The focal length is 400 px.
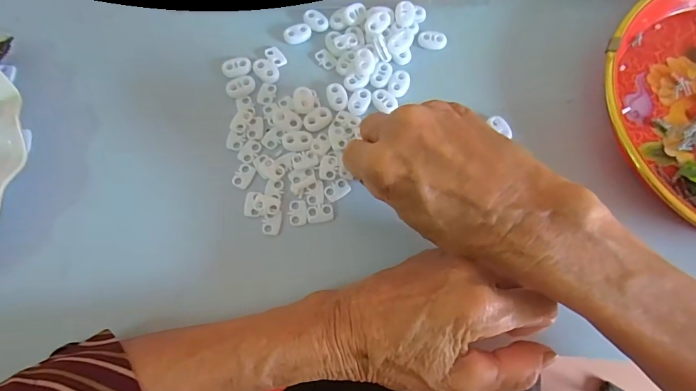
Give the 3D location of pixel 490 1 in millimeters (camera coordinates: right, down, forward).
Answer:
(117, -159, 323)

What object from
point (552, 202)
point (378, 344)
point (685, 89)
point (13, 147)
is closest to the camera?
point (552, 202)

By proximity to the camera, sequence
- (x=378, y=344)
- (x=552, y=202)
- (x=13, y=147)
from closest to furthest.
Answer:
(x=552, y=202) → (x=378, y=344) → (x=13, y=147)

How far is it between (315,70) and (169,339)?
8.29 inches

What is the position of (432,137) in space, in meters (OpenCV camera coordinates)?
(0.041, -0.028, 0.192)

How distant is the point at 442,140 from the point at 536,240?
63 mm

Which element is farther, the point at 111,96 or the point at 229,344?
the point at 111,96

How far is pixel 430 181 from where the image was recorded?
19.0 centimetres

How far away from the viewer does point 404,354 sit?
7.88 inches

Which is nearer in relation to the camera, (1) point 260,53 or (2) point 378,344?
(2) point 378,344

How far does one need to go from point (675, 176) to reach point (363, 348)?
0.247 metres

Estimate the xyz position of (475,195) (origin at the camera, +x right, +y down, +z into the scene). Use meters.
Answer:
(0.060, 0.000, 0.186)

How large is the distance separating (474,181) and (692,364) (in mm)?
116

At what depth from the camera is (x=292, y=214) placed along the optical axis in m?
0.273

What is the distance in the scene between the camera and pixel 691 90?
29.5 cm

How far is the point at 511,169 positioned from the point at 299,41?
20.2 centimetres

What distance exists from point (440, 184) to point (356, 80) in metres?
0.143

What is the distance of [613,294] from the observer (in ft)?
0.563

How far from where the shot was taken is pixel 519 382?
19.8 centimetres

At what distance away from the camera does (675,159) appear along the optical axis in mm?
282

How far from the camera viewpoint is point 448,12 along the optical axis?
0.320 metres

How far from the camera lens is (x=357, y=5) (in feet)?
1.022

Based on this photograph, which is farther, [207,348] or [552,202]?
[207,348]
